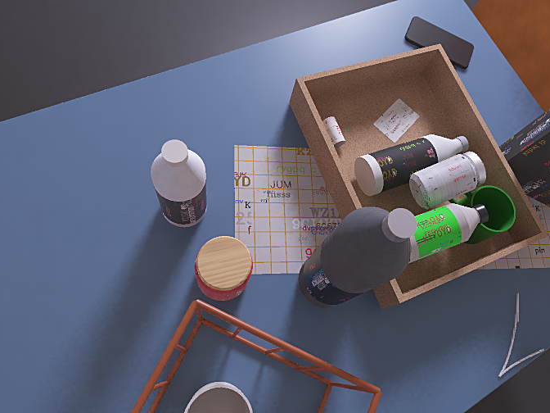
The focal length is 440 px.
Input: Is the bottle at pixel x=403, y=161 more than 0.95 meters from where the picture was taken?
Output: No.
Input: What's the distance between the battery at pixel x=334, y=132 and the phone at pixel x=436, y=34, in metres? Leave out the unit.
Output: 0.360
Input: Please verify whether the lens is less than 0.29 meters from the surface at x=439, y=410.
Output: No.
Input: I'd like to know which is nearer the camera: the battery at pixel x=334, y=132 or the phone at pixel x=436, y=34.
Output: battery
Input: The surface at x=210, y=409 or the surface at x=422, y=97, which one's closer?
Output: surface at x=210, y=409
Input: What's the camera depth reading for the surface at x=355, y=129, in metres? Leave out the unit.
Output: 0.797
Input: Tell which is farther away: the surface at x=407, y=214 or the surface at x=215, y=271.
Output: surface at x=215, y=271
